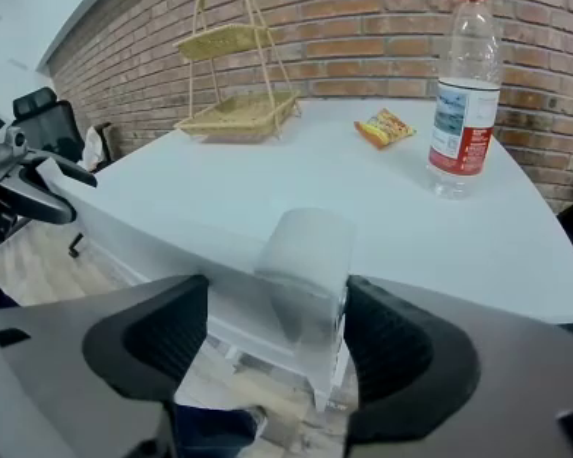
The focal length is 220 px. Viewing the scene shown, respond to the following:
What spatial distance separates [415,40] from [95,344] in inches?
28.89

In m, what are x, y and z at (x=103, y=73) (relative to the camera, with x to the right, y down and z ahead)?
(-1.172, -0.904, 0.902)

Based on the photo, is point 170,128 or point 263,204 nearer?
point 263,204

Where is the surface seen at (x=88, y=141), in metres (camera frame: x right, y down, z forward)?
(-1.420, -0.542, 1.155)

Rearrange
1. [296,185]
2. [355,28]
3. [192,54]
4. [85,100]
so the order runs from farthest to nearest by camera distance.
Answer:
[85,100] → [355,28] → [192,54] → [296,185]

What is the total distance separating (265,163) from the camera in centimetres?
34.7

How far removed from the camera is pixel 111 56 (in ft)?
2.58

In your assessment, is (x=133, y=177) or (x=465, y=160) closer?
(x=465, y=160)

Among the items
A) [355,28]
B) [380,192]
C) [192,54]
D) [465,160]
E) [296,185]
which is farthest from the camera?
[355,28]

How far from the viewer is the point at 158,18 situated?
56.7 cm

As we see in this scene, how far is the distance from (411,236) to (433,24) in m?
0.61

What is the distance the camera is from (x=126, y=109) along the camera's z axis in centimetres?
102.2

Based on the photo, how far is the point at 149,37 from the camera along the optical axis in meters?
0.64

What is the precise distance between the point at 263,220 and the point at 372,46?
1.975ft

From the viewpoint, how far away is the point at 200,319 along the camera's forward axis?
0.10 m

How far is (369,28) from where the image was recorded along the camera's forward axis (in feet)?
1.39

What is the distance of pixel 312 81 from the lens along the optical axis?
1.927ft

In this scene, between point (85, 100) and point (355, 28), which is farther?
point (85, 100)

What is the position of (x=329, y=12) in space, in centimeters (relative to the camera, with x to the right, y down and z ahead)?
(13.3, -58.3, 42.2)

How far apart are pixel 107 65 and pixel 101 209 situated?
149.2cm

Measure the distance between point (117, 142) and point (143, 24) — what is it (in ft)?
3.19

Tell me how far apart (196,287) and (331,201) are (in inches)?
7.82

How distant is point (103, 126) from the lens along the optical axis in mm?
1111
